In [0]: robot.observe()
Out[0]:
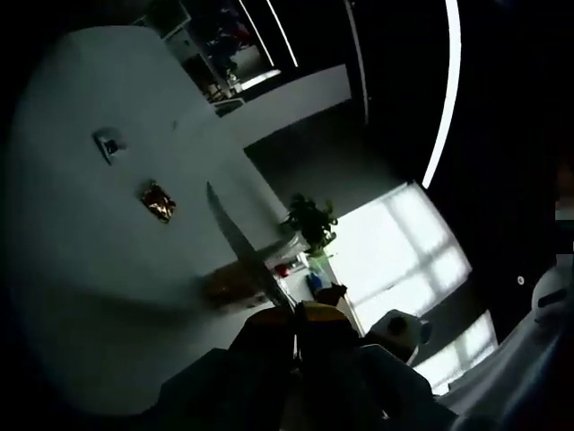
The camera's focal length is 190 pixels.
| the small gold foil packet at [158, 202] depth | 0.9 ft. |
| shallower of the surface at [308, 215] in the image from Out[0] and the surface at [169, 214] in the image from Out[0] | The surface at [169, 214] in the image from Out[0]. |
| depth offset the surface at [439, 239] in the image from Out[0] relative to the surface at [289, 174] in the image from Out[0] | -3.8 ft. |
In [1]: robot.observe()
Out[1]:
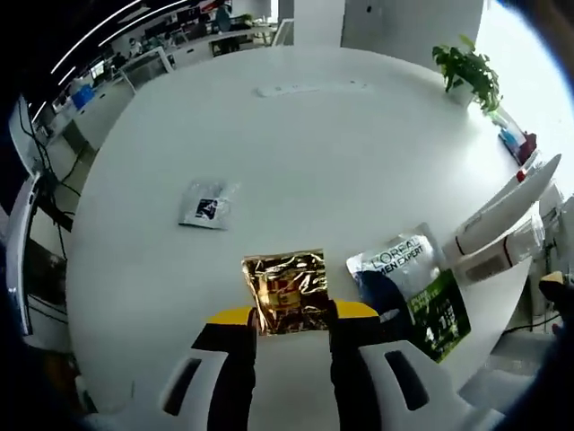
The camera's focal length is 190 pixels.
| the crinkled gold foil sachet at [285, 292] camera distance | 0.4 ft. |
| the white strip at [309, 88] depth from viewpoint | 1.1 ft. |
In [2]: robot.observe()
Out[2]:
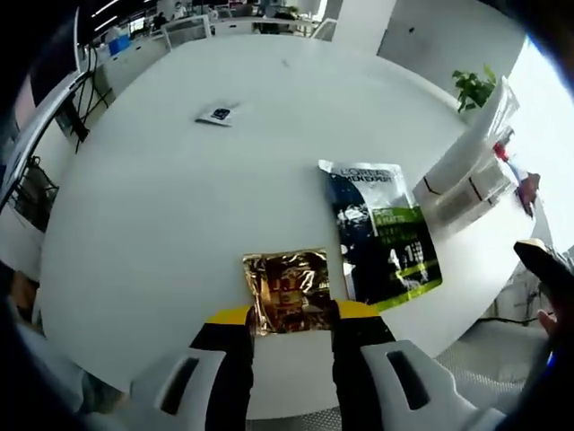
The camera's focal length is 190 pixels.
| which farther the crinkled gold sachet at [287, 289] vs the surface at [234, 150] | The surface at [234, 150]. |
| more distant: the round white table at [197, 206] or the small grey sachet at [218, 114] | The small grey sachet. |
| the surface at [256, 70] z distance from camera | 1.0 ft. |
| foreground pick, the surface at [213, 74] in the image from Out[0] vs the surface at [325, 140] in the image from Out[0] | The surface at [213, 74] in the image from Out[0]. |
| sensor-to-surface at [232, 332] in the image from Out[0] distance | 0.9 ft. |
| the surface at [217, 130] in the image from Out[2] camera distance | 0.7 ft. |
